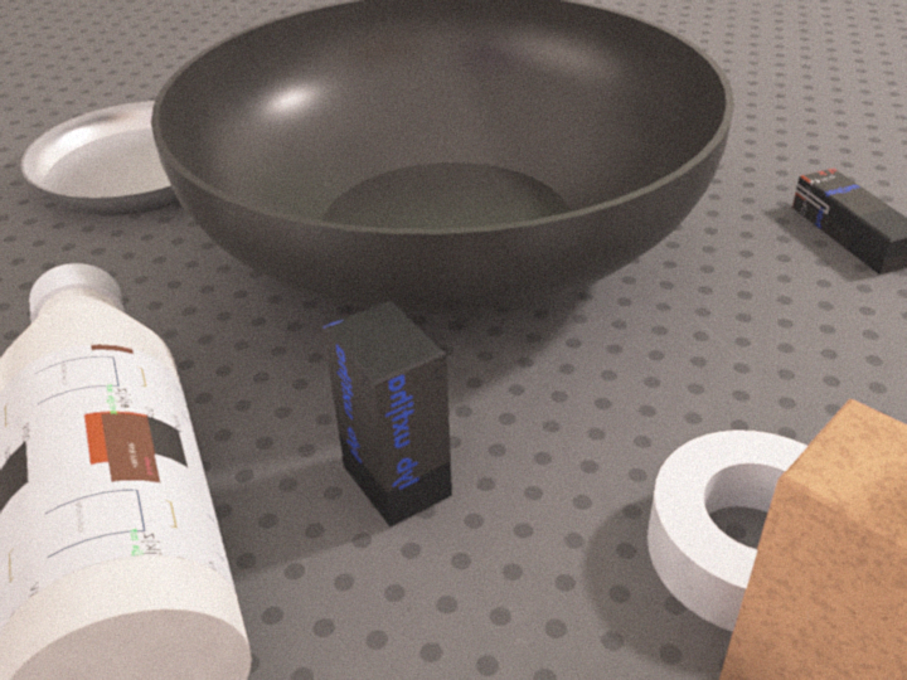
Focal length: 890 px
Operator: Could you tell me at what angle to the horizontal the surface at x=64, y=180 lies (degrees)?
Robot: 0
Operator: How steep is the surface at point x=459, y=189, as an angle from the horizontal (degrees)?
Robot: 0
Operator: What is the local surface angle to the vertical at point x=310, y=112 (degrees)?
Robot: 46
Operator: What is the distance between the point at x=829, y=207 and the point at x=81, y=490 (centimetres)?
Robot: 31.2
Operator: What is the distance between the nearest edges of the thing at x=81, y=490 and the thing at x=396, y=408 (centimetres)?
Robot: 4.1
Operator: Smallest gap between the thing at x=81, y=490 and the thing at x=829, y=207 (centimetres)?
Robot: 27.0
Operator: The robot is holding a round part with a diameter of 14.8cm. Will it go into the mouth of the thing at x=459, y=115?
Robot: Yep.
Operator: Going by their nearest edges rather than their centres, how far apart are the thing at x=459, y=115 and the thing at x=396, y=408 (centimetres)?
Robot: 1.6
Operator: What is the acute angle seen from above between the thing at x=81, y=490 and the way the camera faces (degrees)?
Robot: 21
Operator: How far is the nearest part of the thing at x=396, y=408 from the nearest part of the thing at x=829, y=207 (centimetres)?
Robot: 20.5
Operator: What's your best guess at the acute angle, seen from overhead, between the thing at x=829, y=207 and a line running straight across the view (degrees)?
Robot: 70
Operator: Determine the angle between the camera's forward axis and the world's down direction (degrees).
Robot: 51
